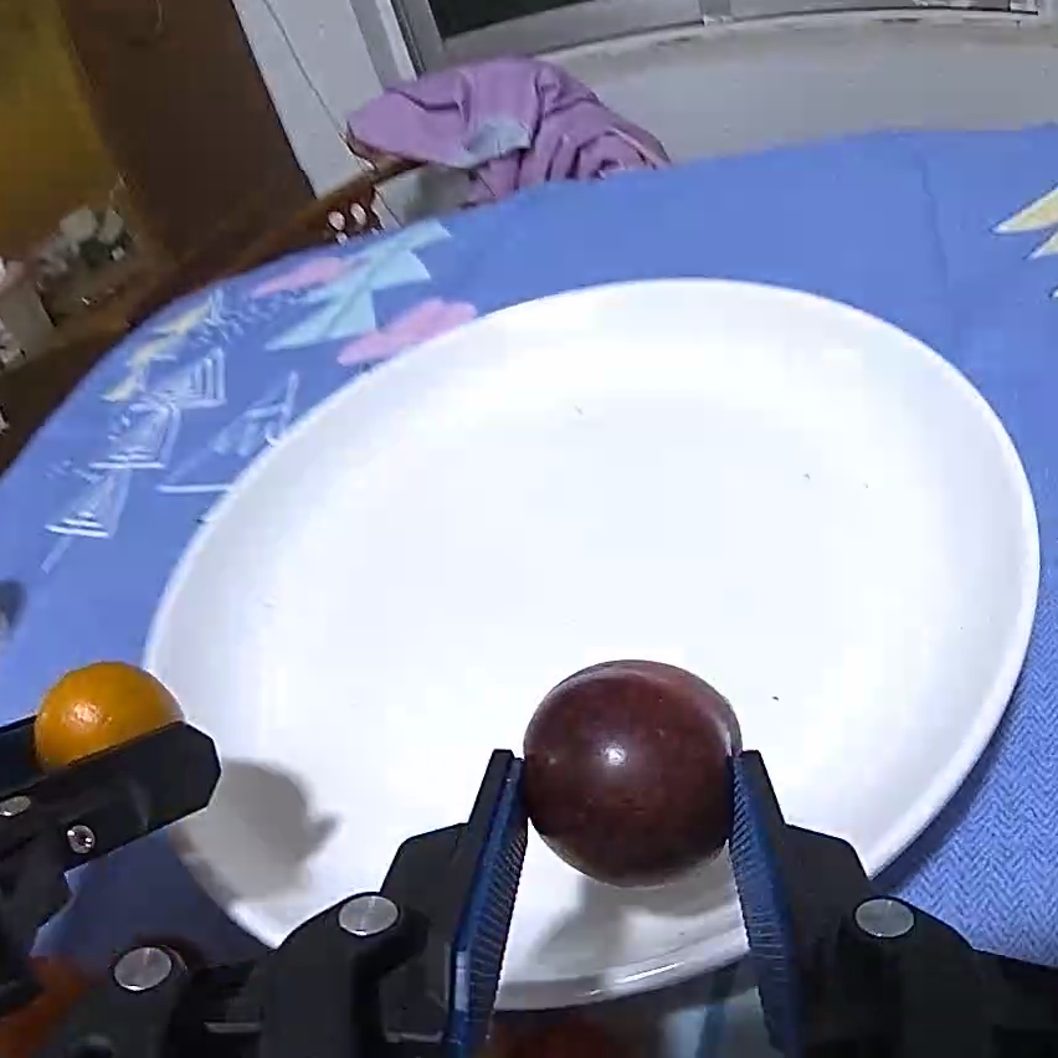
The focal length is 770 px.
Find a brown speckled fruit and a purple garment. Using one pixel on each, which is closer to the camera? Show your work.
Brown speckled fruit: at (627, 750), depth ~ 11.2 cm
Purple garment: at (517, 122), depth ~ 86.6 cm
Comparison: 11.2 < 86.6
Closer: brown speckled fruit
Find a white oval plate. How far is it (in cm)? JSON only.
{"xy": [751, 487], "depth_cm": 23.4}
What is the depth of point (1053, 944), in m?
0.13
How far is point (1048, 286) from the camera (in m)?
0.28
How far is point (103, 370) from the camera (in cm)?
50.7
